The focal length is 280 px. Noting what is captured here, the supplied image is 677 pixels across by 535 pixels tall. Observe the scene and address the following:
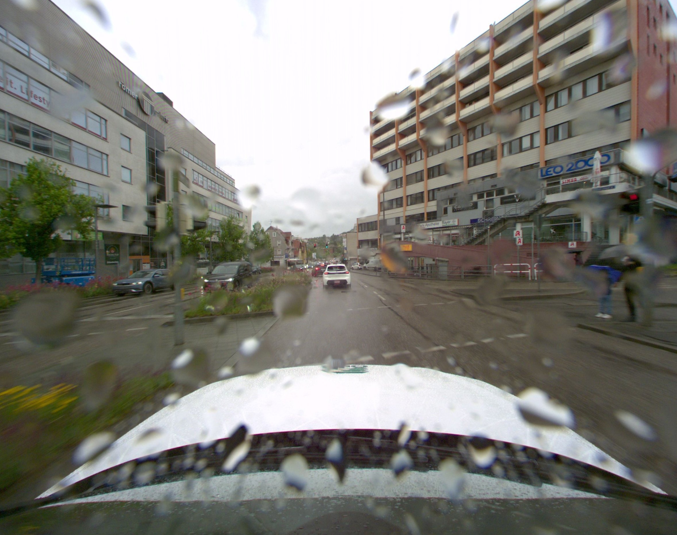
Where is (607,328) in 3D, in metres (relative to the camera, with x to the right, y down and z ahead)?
(5.61, 1.24, 5.80)

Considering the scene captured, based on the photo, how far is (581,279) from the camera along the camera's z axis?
24.8 feet

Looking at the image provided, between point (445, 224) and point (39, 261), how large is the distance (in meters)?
39.4

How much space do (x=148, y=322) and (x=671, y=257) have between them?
110 feet

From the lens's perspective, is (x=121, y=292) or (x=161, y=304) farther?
(x=121, y=292)

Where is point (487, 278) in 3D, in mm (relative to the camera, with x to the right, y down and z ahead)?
(11853, 812, 22015)

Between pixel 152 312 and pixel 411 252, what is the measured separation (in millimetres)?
23829

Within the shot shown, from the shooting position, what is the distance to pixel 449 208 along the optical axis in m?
36.6

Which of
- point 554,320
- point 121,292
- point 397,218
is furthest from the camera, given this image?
point 397,218

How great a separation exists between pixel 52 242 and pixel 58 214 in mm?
3887

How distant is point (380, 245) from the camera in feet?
190

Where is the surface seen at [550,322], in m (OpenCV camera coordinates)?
(5.24, 1.33, 6.88)

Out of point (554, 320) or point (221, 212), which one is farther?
point (221, 212)

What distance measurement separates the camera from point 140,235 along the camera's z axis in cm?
3394

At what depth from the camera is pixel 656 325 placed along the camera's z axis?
563 centimetres

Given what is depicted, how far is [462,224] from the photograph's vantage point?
35123mm

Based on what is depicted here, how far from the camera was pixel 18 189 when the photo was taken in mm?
17281

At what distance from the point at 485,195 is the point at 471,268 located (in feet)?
46.2

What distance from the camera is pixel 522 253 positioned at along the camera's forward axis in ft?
73.6

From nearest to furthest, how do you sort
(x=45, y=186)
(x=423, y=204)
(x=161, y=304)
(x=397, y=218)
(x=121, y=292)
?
(x=161, y=304) → (x=121, y=292) → (x=45, y=186) → (x=423, y=204) → (x=397, y=218)

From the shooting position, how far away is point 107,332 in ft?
23.2

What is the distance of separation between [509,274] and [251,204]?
6738cm
